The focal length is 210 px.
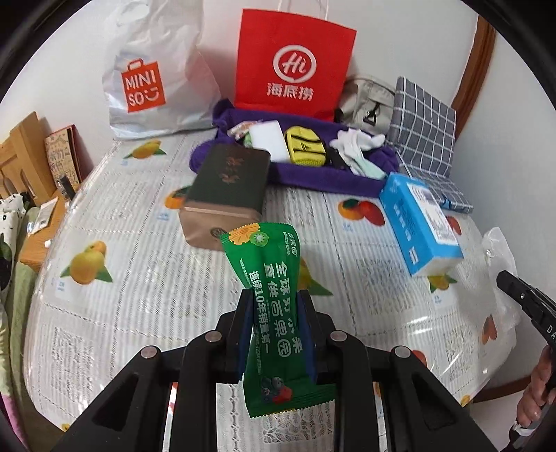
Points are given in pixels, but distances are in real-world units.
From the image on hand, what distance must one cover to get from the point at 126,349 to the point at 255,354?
145 mm

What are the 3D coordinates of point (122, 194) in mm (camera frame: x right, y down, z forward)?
(-232, -72, 259)

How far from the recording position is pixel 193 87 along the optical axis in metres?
0.284

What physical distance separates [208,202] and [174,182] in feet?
0.462

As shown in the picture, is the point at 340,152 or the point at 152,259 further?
the point at 340,152

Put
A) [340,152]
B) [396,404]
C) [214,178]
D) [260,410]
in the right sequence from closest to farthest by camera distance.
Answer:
1. [396,404]
2. [260,410]
3. [214,178]
4. [340,152]

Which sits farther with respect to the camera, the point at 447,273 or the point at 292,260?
the point at 447,273

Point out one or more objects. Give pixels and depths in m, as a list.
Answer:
- Miniso bag (153, 77): 0.231 m
- fruit-print tablecloth (132, 278): 0.194 m
- blue tissue box (420, 223): 0.235 m
- red paper bag (295, 63): 0.309 m
- yellow pouch (305, 146): 0.348 m
- beige bag (368, 101): 0.392 m

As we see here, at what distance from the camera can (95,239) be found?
20.9cm

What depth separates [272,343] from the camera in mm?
108

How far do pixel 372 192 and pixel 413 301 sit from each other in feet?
0.613

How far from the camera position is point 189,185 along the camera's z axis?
11.26 inches

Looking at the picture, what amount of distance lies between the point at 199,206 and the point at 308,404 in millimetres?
176

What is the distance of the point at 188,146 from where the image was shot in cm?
34.3

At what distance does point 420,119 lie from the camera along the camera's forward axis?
1.149 ft

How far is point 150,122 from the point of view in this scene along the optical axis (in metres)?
0.315

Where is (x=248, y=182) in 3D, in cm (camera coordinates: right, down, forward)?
(-2.7, -6.0, 21.1)

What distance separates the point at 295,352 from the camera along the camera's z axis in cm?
10.6
